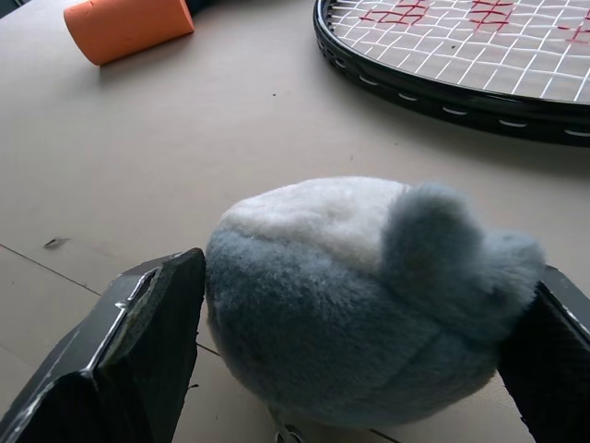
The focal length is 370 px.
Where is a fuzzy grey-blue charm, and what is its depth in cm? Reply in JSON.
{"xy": [359, 305], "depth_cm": 6.8}
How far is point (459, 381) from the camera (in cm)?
6.9
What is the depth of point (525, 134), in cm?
15.6
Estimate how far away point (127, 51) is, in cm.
29.9
